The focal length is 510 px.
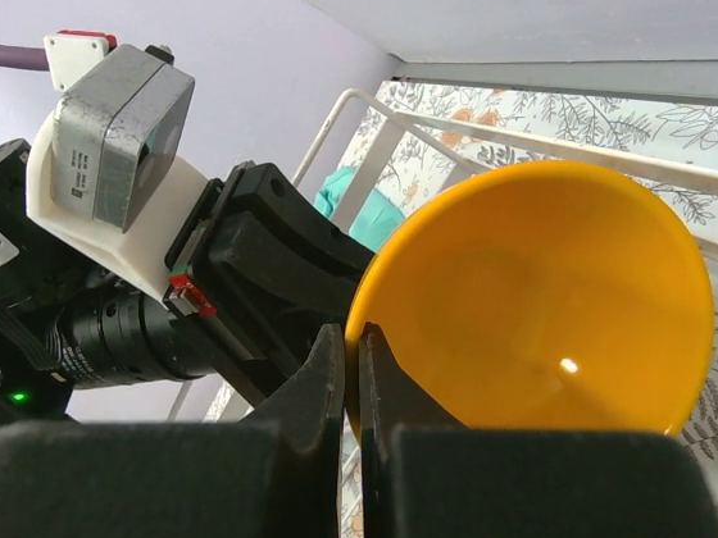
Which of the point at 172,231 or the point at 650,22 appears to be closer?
the point at 172,231

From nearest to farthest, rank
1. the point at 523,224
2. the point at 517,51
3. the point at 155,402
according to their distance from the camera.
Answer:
the point at 523,224
the point at 517,51
the point at 155,402

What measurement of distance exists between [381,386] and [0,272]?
0.567ft

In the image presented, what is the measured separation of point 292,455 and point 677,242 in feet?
0.45

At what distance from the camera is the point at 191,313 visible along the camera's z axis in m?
0.17

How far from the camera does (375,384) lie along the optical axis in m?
0.10

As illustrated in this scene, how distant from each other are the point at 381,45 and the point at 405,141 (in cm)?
19.0

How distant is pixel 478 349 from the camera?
0.18m

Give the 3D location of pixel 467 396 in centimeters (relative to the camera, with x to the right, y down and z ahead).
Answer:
(3.8, 4.4, 17.5)

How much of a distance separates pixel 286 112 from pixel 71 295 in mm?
494

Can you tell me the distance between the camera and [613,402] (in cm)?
16.2

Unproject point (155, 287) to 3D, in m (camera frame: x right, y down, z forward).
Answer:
(-0.067, 0.006, 0.165)

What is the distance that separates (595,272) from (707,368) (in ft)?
0.14

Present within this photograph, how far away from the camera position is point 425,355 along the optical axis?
0.17 metres

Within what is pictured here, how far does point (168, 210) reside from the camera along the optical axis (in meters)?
0.18

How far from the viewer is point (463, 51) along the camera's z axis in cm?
48.1

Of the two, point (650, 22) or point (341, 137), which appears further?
point (341, 137)

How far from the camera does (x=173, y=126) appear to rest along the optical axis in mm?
157

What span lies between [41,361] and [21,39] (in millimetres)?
495

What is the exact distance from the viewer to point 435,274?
0.17 m

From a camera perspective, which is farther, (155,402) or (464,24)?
(155,402)

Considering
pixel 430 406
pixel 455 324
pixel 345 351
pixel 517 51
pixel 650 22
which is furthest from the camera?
pixel 517 51

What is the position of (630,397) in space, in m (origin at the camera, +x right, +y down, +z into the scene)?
(0.087, 0.041, 0.159)
